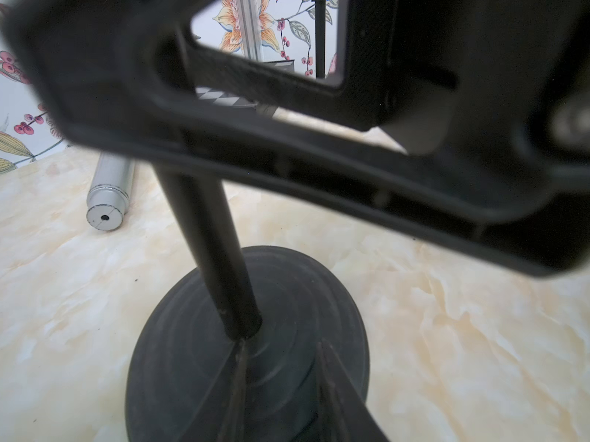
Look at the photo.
Give the depth of the point at column 552, row 390 relative to the camera.
A. 54 mm
B. 111 mm
B.
Estimate, in the real 3D scene, the distance from the point at column 277, row 393 to the point at column 552, row 390.
A. 173 mm
B. 117 mm
B.
Between the point at column 70, row 229 and the point at column 17, row 158, how far is it?
A. 29 mm
B. 60 mm
C. 262 mm
D. 125 mm
C.
